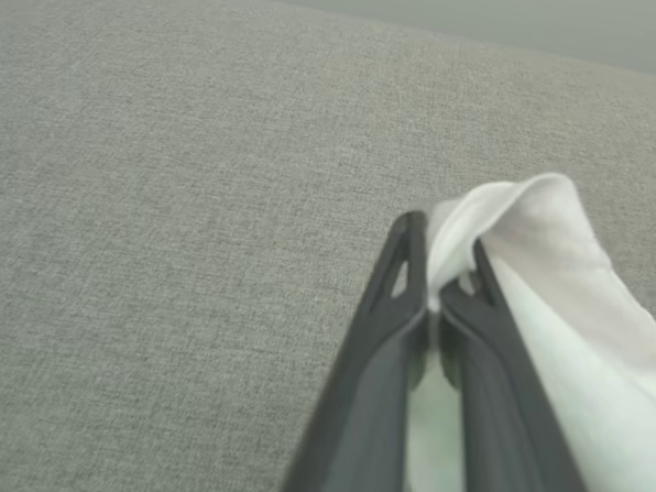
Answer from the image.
Of the two, the spot at pixel (88, 99) and the spot at pixel (242, 198), the farther is the spot at pixel (88, 99).
Of the two, the spot at pixel (407, 336) and the spot at pixel (58, 275), the farther is the spot at pixel (58, 275).
Of the two, the spot at pixel (343, 94) and the spot at pixel (30, 218), the farther is the spot at pixel (343, 94).
The direct distance between the spot at pixel (343, 94) and the spot at pixel (58, 275) works out to 6.7 in.
